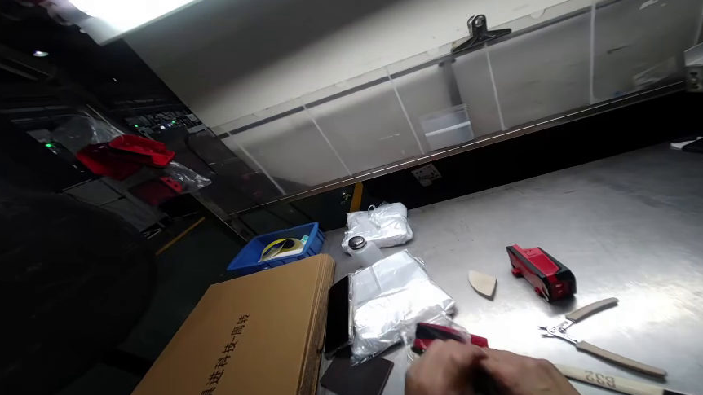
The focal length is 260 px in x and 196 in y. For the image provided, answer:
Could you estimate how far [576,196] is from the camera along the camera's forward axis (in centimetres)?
56.4

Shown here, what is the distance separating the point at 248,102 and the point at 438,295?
0.695 metres

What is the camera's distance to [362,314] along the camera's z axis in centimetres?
47.7

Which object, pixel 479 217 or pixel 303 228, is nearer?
pixel 479 217

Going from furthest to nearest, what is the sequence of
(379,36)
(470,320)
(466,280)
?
(379,36), (466,280), (470,320)

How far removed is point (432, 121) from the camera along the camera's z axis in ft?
2.033

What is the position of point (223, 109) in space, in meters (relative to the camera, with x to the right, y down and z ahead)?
(-0.308, -0.286, 0.660)

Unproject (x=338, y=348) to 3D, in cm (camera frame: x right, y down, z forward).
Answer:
(-1.9, 33.1, 44.1)

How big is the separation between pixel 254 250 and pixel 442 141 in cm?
71.0

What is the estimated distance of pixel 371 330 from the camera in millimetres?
439

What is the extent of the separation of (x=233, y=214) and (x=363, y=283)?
1.741ft

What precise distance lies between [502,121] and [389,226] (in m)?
0.462

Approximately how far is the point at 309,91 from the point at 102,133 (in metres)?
0.483

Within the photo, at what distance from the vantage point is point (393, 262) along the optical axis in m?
0.561

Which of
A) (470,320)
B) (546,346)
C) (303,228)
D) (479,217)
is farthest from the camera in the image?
(303,228)

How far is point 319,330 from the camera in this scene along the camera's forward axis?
496 mm

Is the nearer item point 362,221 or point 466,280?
point 466,280

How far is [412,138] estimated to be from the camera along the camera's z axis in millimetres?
657

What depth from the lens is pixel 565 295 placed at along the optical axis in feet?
1.204

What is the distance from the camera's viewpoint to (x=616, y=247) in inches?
16.41

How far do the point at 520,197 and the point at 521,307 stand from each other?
15.05 inches

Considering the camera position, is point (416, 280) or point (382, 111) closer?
point (416, 280)

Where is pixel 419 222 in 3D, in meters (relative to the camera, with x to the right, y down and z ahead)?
(0.193, 0.094, 0.706)
